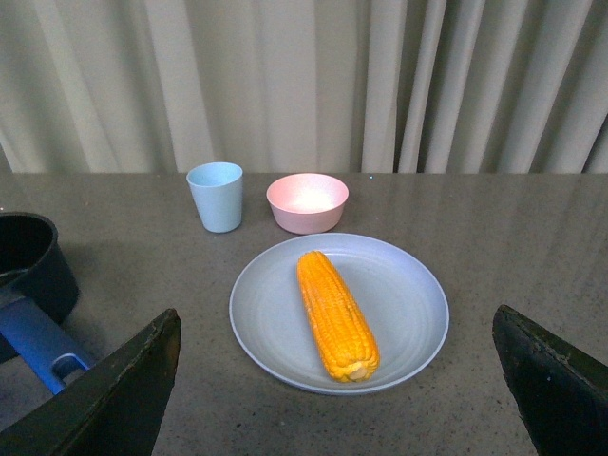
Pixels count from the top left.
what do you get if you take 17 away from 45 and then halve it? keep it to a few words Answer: 14, since half of 28 is 14
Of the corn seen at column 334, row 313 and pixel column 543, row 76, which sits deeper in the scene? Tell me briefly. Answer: Pixel column 543, row 76, I'd say.
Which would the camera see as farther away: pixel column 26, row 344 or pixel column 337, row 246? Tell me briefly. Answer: Pixel column 337, row 246 is the more distant one.
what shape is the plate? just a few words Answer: round and fairly flat
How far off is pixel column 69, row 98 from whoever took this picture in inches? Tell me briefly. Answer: Estimated at 25.7 inches.
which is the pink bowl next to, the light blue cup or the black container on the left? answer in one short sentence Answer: the pink bowl is next to the light blue cup.
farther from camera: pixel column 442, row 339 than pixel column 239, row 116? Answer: No
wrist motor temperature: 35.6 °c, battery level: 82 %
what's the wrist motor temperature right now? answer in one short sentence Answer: the wrist motor temperature is 35.6 °c.
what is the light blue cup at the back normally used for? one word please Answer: drinking
